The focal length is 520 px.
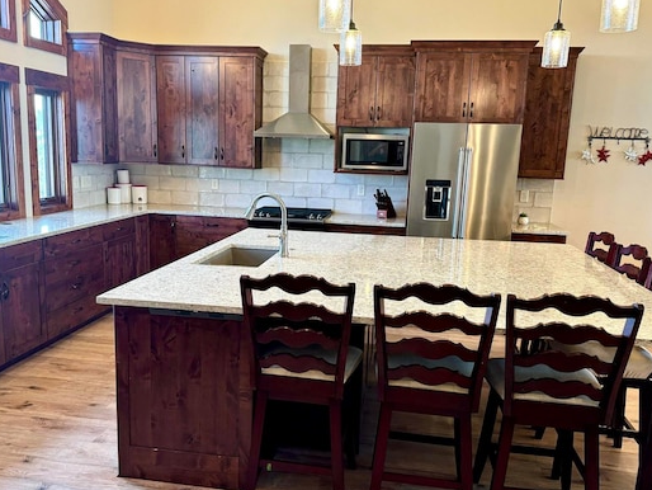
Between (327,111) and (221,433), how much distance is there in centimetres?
378

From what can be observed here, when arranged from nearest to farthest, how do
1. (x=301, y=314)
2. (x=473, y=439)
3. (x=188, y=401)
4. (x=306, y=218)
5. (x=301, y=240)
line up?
1. (x=301, y=314)
2. (x=188, y=401)
3. (x=473, y=439)
4. (x=301, y=240)
5. (x=306, y=218)

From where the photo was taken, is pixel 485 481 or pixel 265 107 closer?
pixel 485 481

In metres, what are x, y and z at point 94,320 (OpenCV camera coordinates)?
(-2.05, 0.67, 4.57)

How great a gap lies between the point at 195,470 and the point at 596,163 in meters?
4.57

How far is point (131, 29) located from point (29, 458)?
4552 millimetres

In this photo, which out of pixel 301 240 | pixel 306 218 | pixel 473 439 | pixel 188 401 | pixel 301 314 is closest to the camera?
pixel 301 314

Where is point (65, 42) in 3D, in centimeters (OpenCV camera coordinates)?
(-237, -184, 470)

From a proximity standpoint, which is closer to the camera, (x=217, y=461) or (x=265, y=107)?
(x=217, y=461)

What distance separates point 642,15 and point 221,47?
3897 millimetres

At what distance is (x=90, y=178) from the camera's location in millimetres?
5249

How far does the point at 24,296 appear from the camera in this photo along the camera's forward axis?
352cm

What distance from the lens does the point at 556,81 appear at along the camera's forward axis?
4.76 m

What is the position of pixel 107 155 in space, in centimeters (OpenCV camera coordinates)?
(-212, -87, 501)

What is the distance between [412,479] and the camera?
210 centimetres

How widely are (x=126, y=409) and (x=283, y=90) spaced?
3.88 meters

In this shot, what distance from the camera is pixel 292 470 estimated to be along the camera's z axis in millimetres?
2169

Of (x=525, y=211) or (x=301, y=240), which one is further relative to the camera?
(x=525, y=211)

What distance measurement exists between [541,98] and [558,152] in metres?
0.52

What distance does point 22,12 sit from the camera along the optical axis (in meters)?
4.11

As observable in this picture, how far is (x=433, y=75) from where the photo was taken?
4646 mm

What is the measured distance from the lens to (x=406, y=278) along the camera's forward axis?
2605 mm

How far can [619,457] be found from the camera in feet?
9.16
